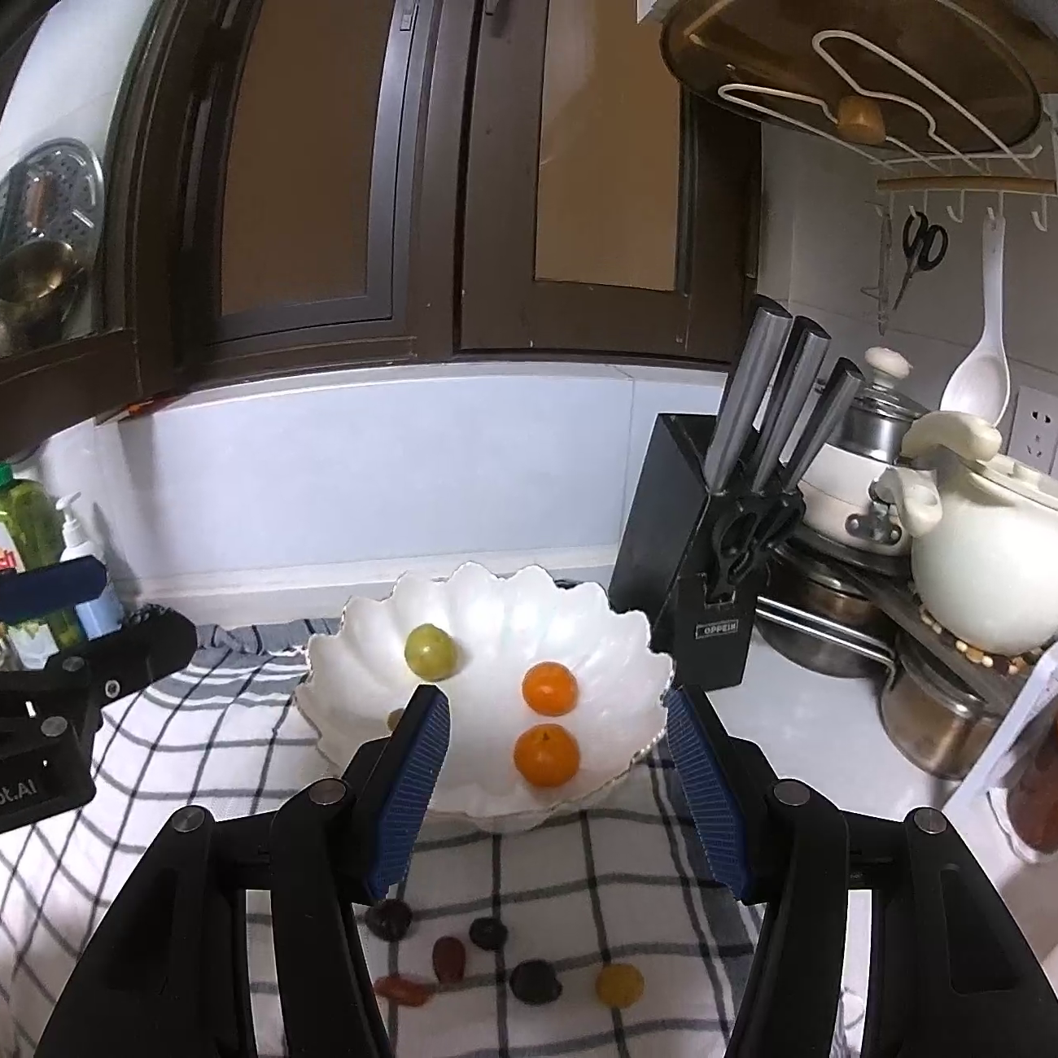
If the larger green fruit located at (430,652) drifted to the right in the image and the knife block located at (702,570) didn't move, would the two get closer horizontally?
yes
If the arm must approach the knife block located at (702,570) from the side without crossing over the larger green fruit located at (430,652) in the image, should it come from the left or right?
right
